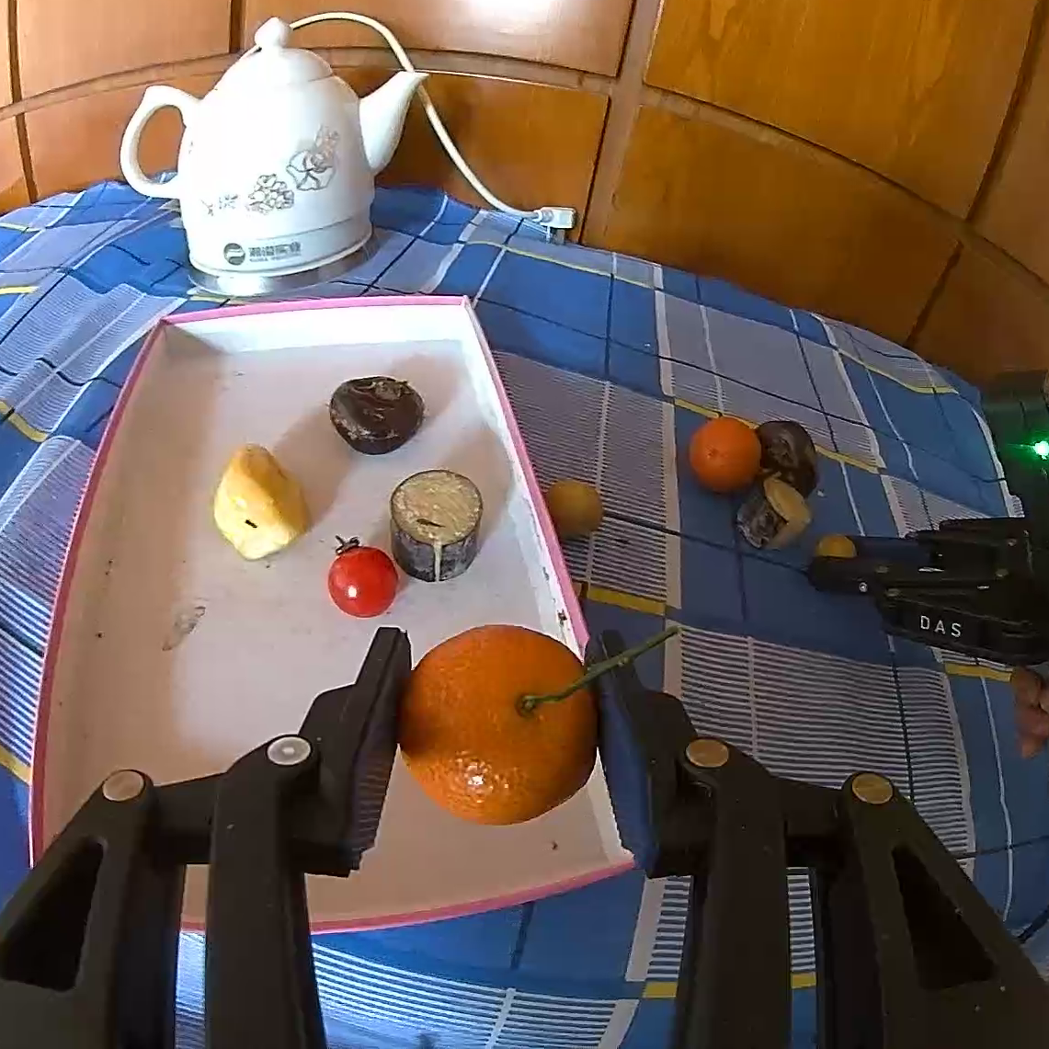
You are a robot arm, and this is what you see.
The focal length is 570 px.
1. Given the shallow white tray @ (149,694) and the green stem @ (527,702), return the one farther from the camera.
the shallow white tray
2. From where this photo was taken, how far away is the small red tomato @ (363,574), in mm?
194mm
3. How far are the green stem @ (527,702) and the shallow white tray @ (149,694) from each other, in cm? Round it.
16cm
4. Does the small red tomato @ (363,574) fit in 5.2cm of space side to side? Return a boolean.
true
